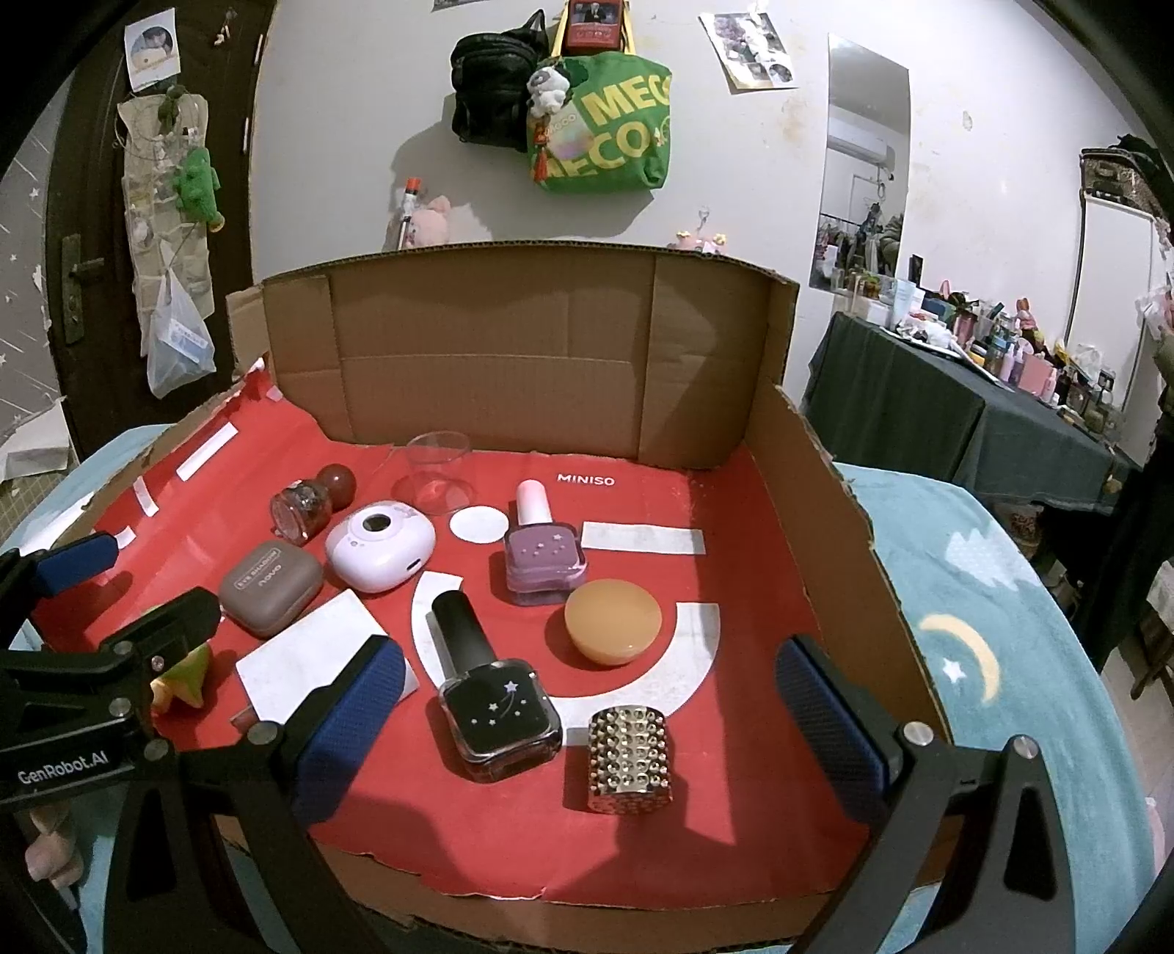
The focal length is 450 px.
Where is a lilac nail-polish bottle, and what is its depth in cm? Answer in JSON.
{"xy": [544, 555], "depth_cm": 19.3}
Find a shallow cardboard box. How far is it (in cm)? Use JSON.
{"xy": [650, 356], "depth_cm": 25.0}
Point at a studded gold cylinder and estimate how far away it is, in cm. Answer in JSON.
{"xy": [629, 780], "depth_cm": 11.1}
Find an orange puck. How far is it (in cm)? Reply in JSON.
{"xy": [613, 617], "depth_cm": 16.9}
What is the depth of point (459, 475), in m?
0.24
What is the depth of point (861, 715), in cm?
6.8
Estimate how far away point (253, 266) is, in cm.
101.8
